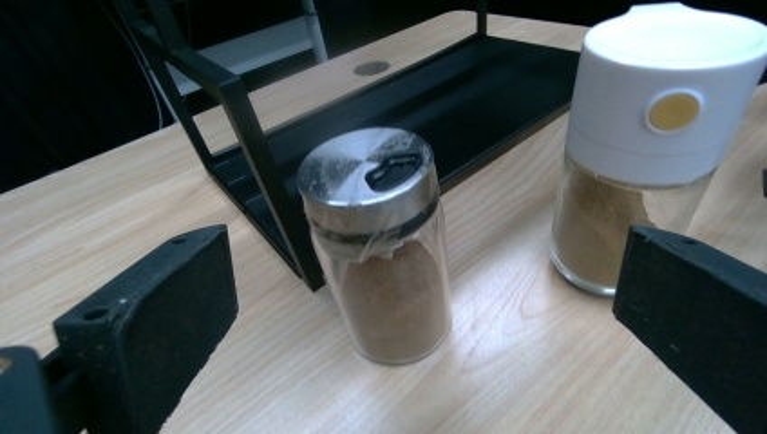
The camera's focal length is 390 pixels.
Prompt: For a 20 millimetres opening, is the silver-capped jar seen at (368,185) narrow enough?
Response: Nope

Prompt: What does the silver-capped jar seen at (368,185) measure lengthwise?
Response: 110 millimetres

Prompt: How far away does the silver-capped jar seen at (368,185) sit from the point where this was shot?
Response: 139 millimetres

